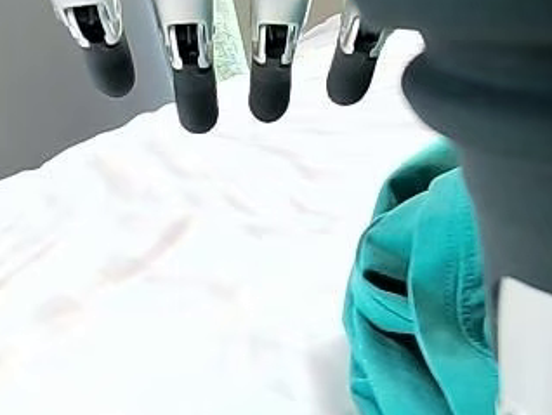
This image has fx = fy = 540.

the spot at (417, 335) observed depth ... 17 centimetres.
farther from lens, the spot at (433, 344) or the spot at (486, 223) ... The spot at (433, 344).
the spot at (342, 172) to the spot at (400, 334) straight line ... 26 centimetres.
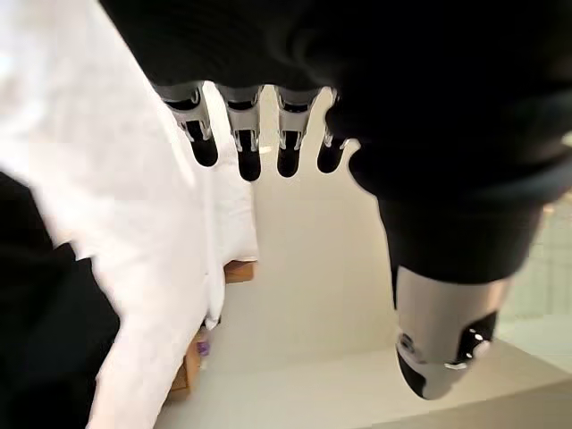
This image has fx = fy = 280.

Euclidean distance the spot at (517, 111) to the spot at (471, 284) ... 4 centimetres.
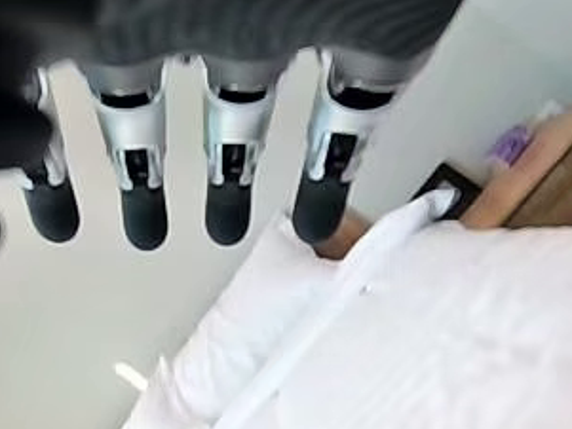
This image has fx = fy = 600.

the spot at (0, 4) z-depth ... 5 centimetres.
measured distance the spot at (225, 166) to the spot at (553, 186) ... 143 centimetres.
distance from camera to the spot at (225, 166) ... 17 centimetres.
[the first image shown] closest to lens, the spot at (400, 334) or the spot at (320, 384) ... The spot at (400, 334).
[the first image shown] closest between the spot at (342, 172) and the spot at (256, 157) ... The spot at (342, 172).
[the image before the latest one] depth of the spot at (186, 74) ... 8 centimetres.
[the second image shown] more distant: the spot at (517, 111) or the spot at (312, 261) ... The spot at (312, 261).
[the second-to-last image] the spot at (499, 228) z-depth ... 6 centimetres.
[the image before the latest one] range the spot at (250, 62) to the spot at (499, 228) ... 7 centimetres.
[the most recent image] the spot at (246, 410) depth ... 127 centimetres.
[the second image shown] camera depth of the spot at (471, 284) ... 7 centimetres.
